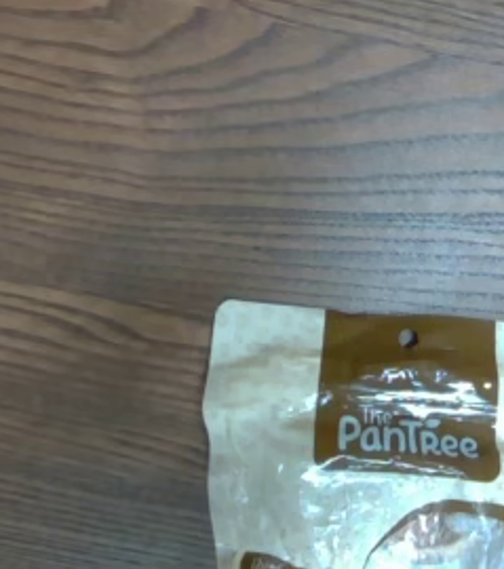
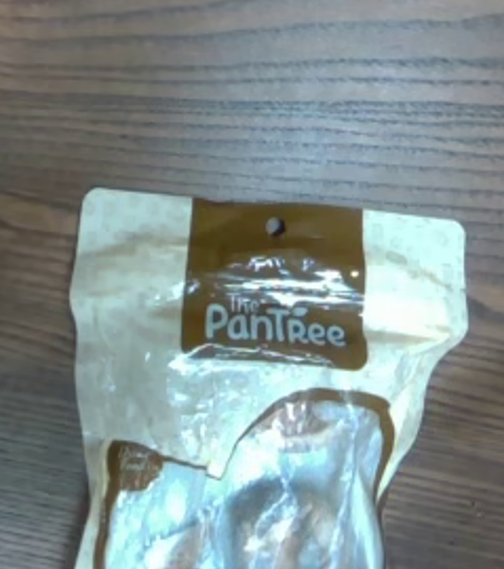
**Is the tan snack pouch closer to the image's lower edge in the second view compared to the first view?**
no

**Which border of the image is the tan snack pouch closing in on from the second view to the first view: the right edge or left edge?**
right edge

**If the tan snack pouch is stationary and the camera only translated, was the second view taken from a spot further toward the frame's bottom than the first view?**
yes

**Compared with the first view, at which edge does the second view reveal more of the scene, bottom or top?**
bottom

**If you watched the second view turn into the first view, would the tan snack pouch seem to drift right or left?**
right

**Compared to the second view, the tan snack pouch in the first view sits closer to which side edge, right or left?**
right

